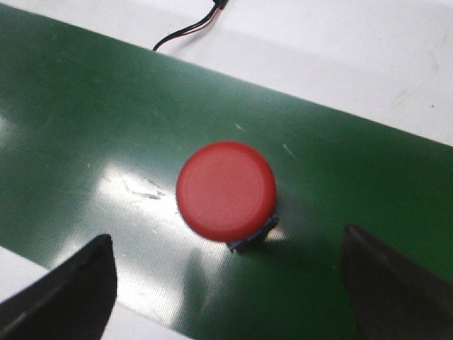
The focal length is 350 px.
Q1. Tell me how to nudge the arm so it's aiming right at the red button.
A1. Jog 0.3 cm left and 2.2 cm up.

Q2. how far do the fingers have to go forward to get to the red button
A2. Close to 0.8 cm.

